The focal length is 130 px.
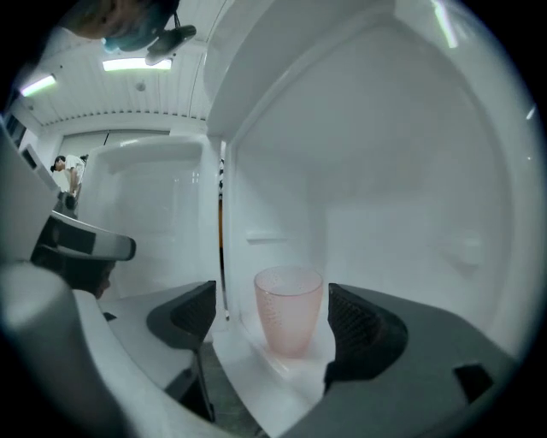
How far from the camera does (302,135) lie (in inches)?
6.43

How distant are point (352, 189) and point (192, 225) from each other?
275 millimetres

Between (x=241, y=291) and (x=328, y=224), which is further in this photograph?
(x=328, y=224)

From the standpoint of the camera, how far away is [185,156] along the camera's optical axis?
19.6 centimetres

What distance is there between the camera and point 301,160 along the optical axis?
0.229m

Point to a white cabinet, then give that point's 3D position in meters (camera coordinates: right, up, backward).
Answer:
[385,170], at (0.162, 0.069, -0.145)

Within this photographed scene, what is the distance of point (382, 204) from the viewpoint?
0.154m

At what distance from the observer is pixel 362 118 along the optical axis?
0.114 metres

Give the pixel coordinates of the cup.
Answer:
[289,318]

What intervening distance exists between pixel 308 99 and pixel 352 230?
19.2 cm

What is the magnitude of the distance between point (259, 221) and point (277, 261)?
0.249 feet

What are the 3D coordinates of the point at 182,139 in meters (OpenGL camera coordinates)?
(-0.151, 0.133, -0.170)

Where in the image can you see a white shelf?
(255,373)

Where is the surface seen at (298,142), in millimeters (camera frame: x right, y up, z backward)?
(39, 116, -179)

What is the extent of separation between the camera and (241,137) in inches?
6.60

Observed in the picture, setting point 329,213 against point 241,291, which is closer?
point 241,291

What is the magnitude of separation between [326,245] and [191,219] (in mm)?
247

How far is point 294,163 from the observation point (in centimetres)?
24.1

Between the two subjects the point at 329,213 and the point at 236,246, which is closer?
the point at 236,246

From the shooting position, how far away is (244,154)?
0.189 m
